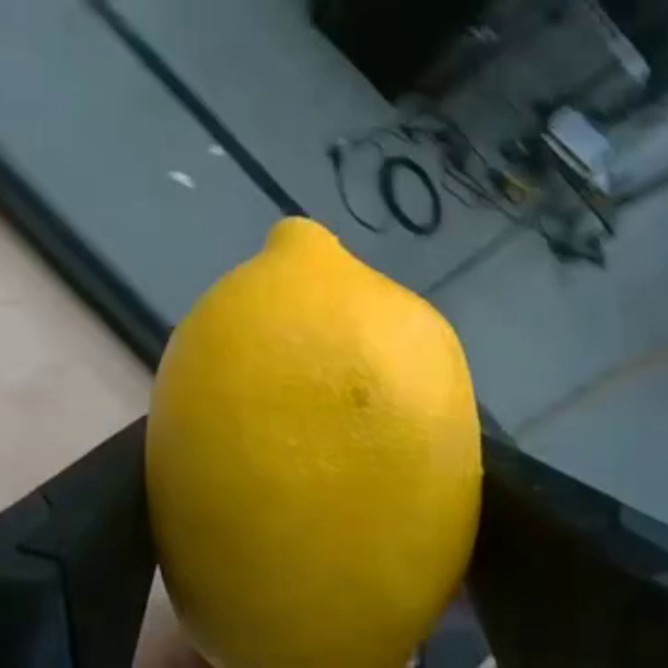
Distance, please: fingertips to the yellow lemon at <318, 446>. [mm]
The gap is 39 mm.
